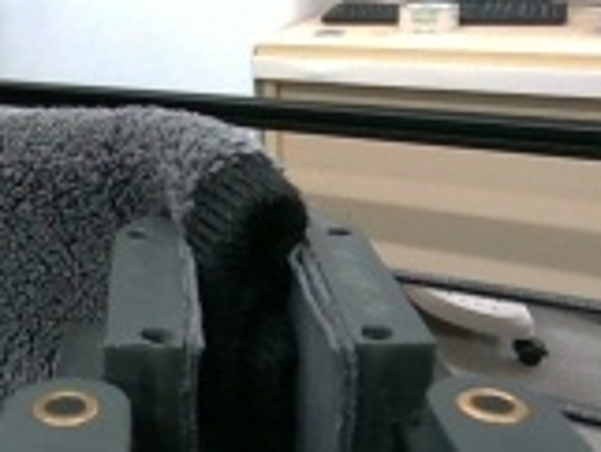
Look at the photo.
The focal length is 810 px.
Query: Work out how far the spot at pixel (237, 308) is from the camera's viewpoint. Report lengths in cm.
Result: 9.5 centimeters
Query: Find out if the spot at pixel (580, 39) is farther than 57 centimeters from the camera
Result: yes
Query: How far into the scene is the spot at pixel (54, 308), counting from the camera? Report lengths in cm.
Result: 10.6 centimeters
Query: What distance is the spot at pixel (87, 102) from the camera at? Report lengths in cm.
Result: 132.0 centimeters
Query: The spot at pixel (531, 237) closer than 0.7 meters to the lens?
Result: no
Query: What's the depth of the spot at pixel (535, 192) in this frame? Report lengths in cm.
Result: 142.1 centimeters
